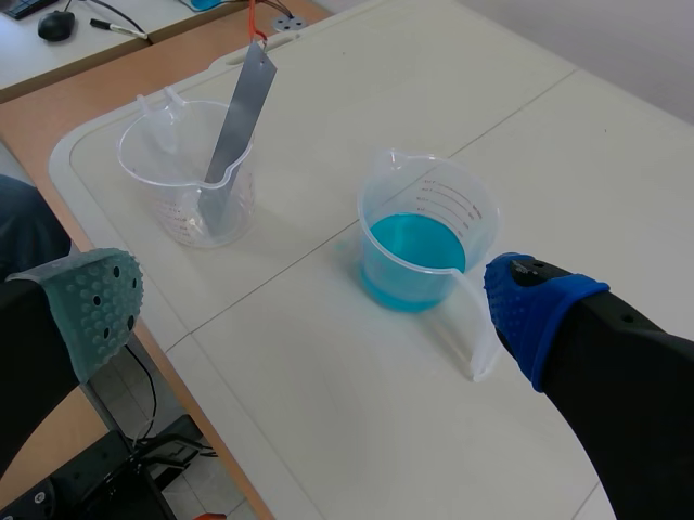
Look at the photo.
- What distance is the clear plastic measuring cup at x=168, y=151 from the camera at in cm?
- In camera coordinates, the clear plastic measuring cup at x=168, y=151 has a depth of 33.8cm.
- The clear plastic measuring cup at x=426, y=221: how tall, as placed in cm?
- In this pose, the height of the clear plastic measuring cup at x=426, y=221 is 8.5cm.
